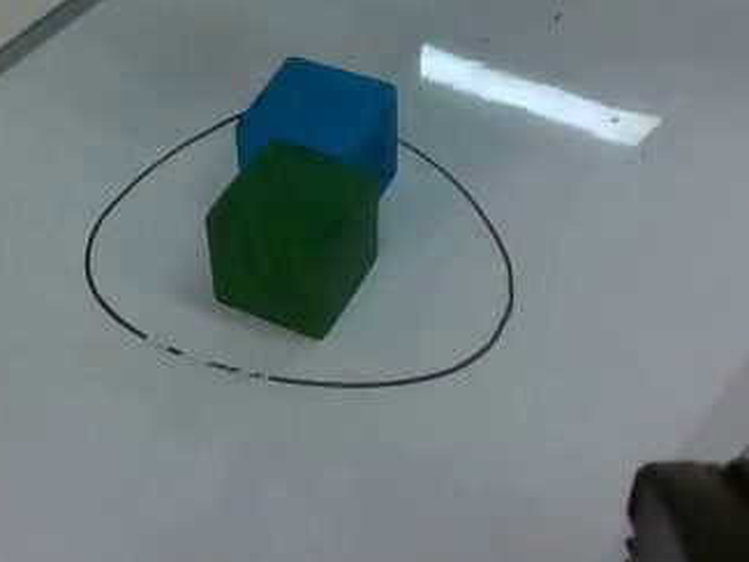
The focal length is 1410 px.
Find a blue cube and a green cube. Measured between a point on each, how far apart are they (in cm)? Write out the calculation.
Blue cube: at (322, 119), depth ≈ 55.9 cm
Green cube: at (290, 241), depth ≈ 51.3 cm
Gap in the image plane ≈ 4.9 cm
Depth gap = 55.9 - 51.3 = 4.6 cm
Total distance = √(gap in the image plane² + depth gap²) = √(4.9² + 4.6²) = 6.7 cm
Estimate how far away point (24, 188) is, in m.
0.632
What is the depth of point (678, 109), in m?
0.616
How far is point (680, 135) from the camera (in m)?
0.604
